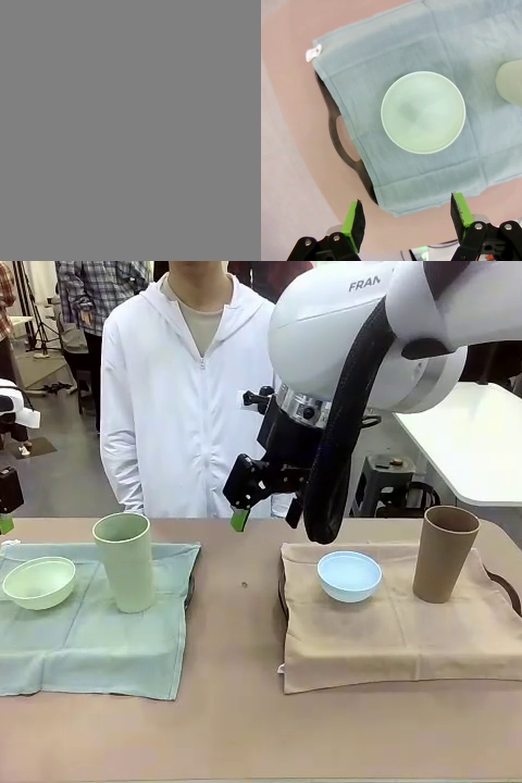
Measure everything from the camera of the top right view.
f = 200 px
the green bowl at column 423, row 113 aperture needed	11 cm
